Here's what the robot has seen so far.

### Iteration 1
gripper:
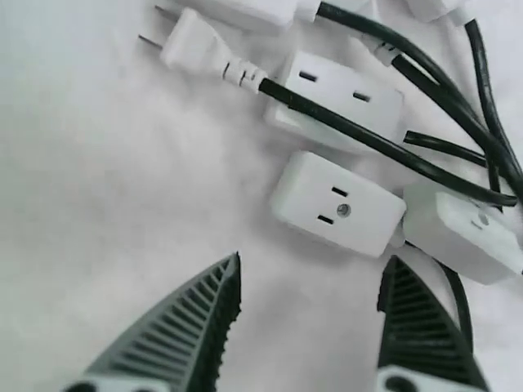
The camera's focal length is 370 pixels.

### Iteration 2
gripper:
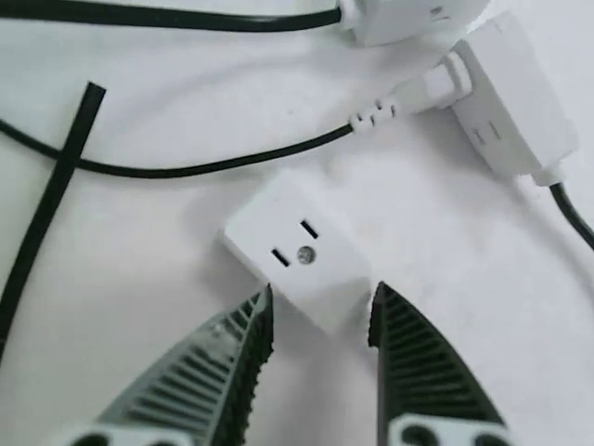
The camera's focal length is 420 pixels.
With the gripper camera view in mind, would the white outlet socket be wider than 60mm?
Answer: No.
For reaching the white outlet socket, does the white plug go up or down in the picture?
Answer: Down.
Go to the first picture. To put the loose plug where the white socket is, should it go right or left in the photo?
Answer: Right.
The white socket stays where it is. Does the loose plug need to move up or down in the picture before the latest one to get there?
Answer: Down.
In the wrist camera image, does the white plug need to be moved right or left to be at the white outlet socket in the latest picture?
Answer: Left.
